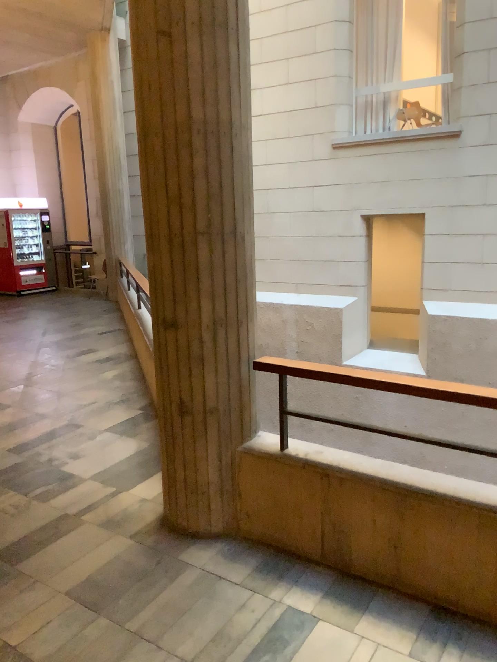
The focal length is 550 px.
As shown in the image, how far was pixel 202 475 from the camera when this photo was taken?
9.00ft

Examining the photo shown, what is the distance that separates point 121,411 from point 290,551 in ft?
7.65

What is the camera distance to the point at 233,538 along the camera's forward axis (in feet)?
9.10

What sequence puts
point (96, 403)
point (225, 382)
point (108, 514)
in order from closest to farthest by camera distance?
point (225, 382) < point (108, 514) < point (96, 403)

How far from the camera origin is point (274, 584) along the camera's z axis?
241 centimetres

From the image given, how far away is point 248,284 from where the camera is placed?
269 centimetres

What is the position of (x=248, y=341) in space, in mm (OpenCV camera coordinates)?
(5, 88, 2736)

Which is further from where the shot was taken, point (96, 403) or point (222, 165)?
point (96, 403)

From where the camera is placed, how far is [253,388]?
2822mm

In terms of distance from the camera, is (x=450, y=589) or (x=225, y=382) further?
(x=225, y=382)

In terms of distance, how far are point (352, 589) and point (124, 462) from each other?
5.94ft

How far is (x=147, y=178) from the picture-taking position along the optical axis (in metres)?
2.50

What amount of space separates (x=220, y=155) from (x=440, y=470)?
168cm

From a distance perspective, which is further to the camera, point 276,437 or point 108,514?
point 108,514

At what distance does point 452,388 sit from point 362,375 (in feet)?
1.26

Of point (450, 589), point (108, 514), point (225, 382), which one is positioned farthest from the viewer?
point (108, 514)

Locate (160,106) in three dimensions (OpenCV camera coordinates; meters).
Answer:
(-0.38, -0.95, 2.38)

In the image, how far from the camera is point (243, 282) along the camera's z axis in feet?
8.66

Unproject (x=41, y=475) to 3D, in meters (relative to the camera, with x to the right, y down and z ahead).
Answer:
(-1.32, 0.97, 3.51)

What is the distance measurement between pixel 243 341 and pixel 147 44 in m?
1.40

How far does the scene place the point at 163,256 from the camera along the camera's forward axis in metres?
2.51

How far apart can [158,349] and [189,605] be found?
112 centimetres

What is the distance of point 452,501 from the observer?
2.18m
